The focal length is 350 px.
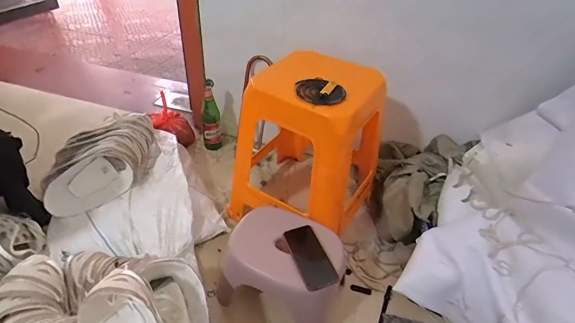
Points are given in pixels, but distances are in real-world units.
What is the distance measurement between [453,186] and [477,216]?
116 millimetres

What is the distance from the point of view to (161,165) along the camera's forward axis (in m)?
1.159

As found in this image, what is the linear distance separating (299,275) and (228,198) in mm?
512

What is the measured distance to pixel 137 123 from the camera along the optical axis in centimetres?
114.7

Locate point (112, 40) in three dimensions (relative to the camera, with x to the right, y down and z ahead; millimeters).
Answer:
(-1221, -845, 2385)

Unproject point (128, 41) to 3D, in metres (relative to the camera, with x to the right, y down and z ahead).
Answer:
(-1.117, -0.845, 2.402)

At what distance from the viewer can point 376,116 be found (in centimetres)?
97.4

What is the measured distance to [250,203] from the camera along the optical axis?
1.076 meters

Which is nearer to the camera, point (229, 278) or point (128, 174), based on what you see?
point (229, 278)

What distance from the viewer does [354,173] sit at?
135.0 cm

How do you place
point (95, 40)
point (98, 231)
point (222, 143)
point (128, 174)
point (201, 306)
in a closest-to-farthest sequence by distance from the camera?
point (201, 306) < point (98, 231) < point (128, 174) < point (222, 143) < point (95, 40)

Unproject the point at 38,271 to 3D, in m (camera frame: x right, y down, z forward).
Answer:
(-0.537, 0.237, 0.744)

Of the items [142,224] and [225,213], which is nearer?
[142,224]

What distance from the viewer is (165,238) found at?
38.72 inches

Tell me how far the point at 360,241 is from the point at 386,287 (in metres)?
0.147

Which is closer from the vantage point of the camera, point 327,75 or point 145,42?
point 327,75

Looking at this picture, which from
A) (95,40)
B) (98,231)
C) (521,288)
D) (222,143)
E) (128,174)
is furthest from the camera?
(95,40)

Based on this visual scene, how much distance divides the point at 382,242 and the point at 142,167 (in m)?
0.812

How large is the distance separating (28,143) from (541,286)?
5.007 feet

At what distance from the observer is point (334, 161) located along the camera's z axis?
870 mm

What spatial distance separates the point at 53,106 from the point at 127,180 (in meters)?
0.577

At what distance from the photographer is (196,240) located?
3.414ft

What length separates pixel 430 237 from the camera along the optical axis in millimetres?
963
